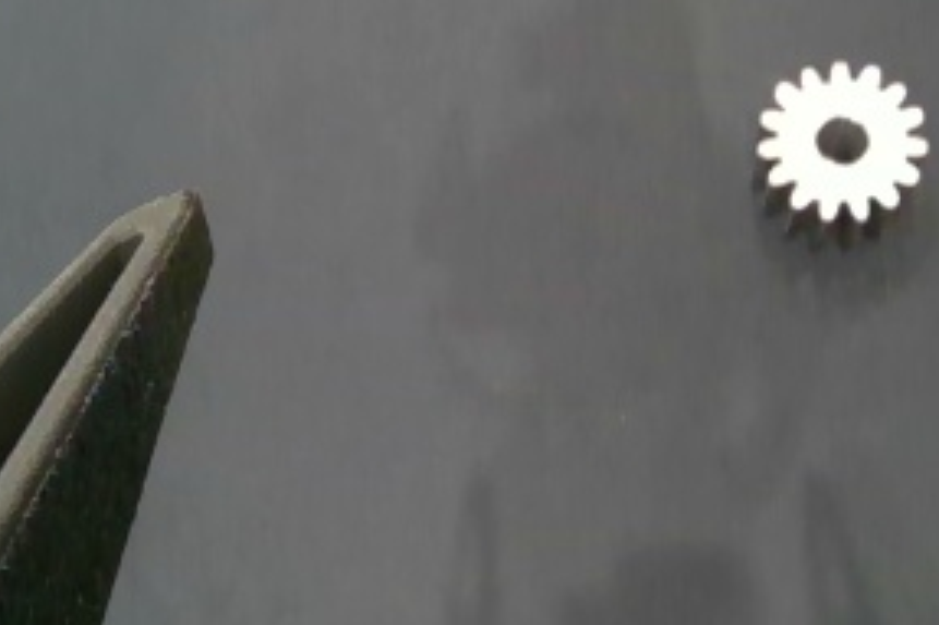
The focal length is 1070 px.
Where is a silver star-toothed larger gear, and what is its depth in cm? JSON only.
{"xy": [842, 145], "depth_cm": 33.9}
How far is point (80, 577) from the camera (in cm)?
8.8
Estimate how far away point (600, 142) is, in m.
0.37
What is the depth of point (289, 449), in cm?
35.6
